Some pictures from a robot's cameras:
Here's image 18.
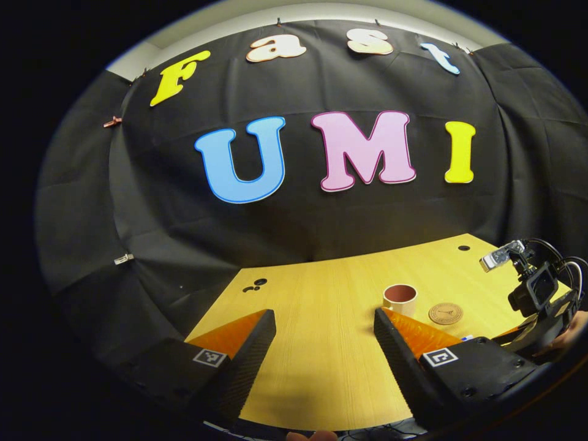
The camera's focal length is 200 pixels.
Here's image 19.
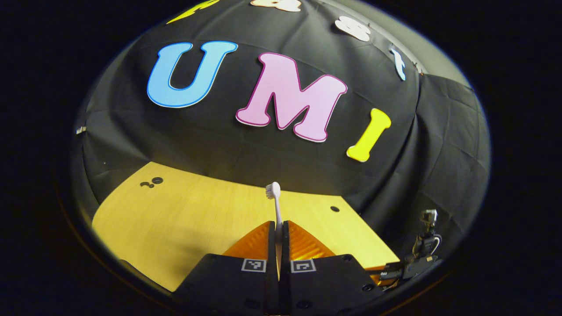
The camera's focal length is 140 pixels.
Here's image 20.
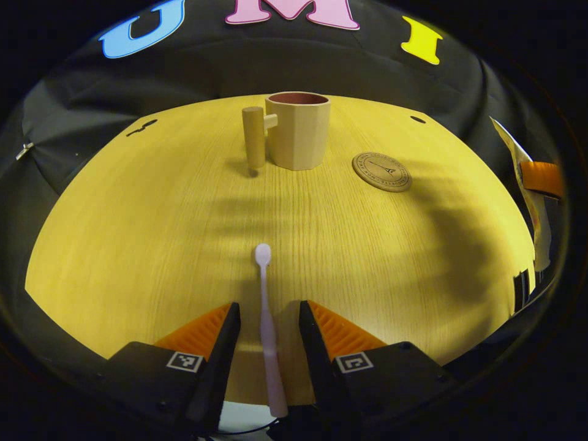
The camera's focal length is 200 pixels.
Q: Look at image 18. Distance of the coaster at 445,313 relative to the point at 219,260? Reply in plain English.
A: About 81.3 cm.
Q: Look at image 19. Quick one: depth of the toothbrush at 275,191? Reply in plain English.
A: Maybe 16.7 cm.
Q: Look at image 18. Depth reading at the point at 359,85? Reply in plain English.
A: Close to 51.6 cm.
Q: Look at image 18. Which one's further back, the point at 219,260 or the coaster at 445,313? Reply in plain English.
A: That's the point at 219,260.
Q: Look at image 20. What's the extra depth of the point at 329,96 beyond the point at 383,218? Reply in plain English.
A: Looks like 28.9 cm.
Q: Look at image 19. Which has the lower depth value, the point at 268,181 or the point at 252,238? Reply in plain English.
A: The nearer one is the point at 252,238.
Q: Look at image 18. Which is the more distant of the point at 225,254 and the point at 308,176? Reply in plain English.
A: It would be the point at 225,254.
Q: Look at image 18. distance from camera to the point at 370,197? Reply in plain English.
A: 65.3 cm from the camera.
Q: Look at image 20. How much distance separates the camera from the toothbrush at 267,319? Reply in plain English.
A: It's 13.2 cm away.
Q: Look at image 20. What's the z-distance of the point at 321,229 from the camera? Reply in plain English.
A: The depth is 18.6 cm.
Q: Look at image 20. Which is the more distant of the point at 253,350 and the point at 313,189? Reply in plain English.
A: the point at 313,189
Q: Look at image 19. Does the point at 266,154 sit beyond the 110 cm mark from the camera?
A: no
